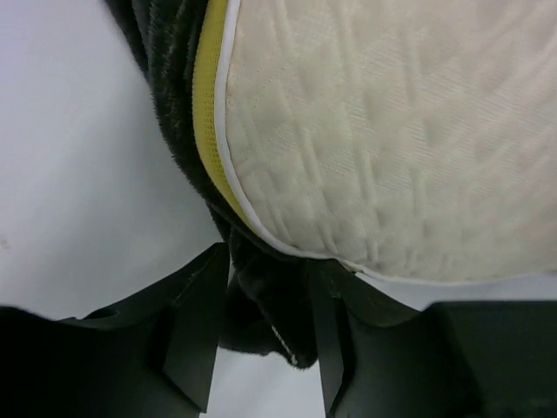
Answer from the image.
In three-dimensional space, how far apart are the black pillowcase near (269, 305) and the spot at pixel (187, 272)? Report lengths in inches.
=> 2.5 in
Between the spot at pixel (430, 246) and the spot at pixel (30, 241), how far is it? Report lengths in inches.
=> 7.7 in
What is the distance between the spot at pixel (391, 195) and the spot at pixel (34, 201), measured point to point? Report lengths in inches.
=> 7.0 in
The black pillowcase near (269, 305) or the spot at pixel (343, 18), farther from camera?
=> the black pillowcase near (269, 305)
